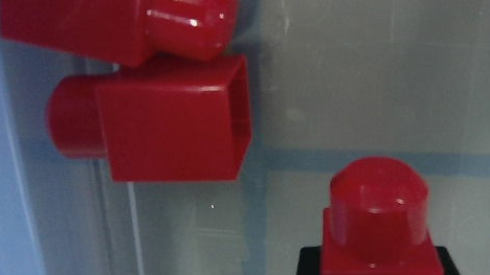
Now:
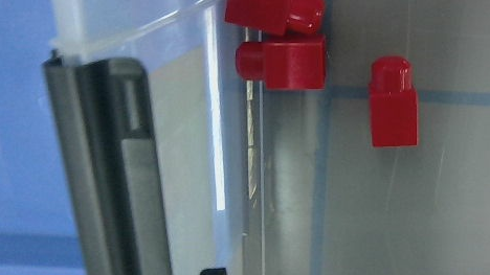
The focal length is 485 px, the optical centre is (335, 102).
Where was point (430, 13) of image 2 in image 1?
[456, 8]
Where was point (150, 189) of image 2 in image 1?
out of view
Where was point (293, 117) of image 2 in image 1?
[198, 207]
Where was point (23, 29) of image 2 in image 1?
out of view
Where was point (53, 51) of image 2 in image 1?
out of view
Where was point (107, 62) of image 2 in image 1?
out of view
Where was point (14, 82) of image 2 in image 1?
out of view
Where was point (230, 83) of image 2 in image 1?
[56, 157]
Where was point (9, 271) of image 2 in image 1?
out of view
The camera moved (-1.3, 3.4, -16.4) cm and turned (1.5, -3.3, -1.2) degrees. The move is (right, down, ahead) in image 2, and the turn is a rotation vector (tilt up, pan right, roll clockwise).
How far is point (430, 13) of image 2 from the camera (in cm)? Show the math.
In image 1: (456, 8)
Lens distortion: small
With the camera's turn undone = (456, 8) rotated by (-1.5, 3.3, 1.2) degrees = (487, 23)
Disparity in x = 487 - 430 = 57 px
Pixels from centre = 487 - 335 = 152 px
Depth = (focal length × move right - pixels from centre × move ahead) / disparity = (485 × (-1.3) - 152 × (-16.4)) / 57 = (-630.5 - (-2492.8)) / 57 = 1862.3 / 57 = 32.7 cm
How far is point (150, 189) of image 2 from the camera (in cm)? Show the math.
In image 1: out of view, so can't triangulate
Depth ≈ 18.7 cm
